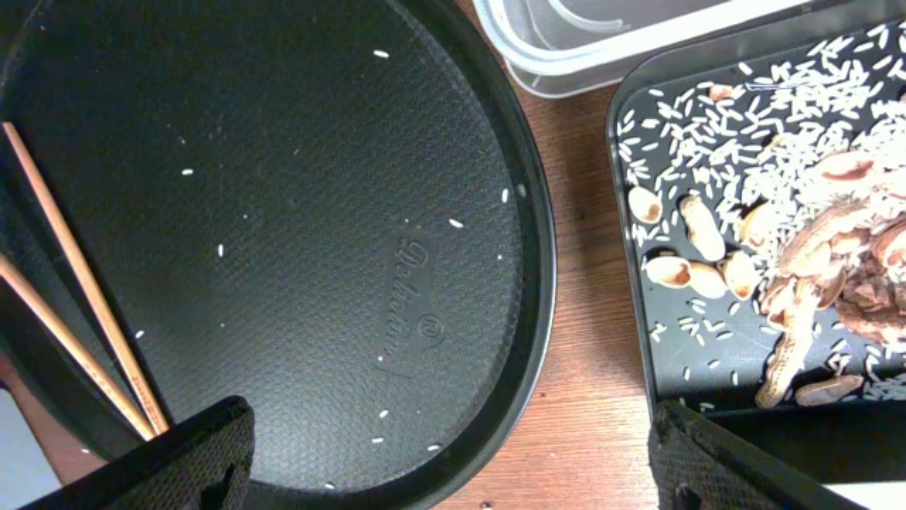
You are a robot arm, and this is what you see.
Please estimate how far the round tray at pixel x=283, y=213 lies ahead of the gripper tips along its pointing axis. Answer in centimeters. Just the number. 16.5
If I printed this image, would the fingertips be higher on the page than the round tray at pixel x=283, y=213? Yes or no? no
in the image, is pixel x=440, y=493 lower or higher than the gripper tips lower
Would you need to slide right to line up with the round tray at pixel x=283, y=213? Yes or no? no
